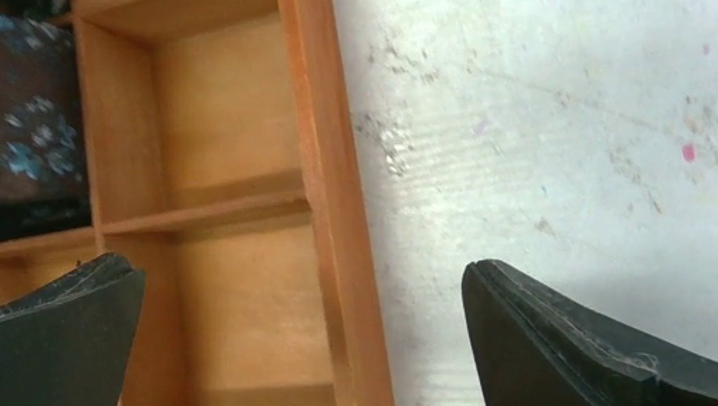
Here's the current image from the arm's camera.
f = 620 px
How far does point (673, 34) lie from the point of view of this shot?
217 millimeters
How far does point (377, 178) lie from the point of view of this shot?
241 millimeters
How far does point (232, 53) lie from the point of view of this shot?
256 millimeters
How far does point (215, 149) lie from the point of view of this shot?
257 millimeters
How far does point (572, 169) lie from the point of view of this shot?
223 millimeters
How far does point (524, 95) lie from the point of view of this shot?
228 millimeters
